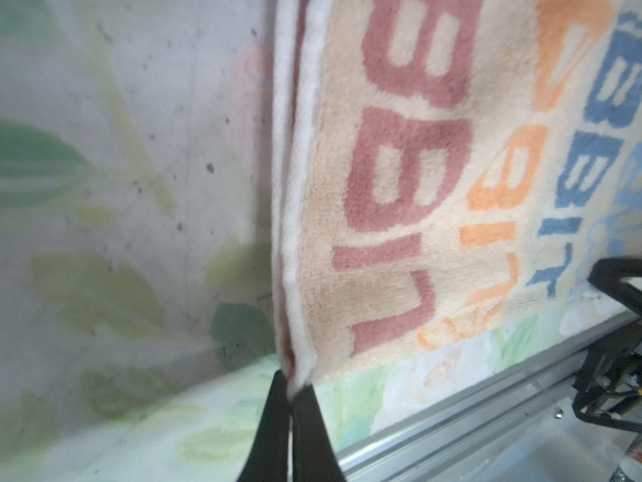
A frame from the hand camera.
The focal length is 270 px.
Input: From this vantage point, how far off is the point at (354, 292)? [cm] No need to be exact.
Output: 11cm.
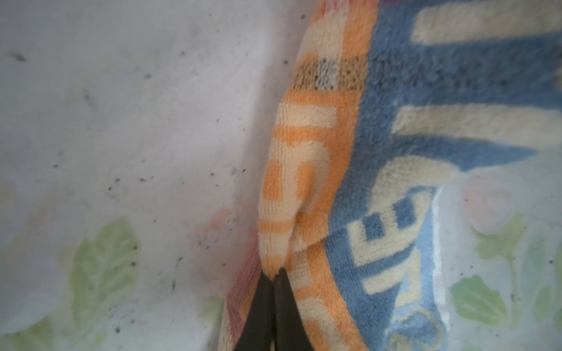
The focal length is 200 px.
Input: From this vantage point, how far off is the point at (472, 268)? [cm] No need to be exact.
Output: 13cm.
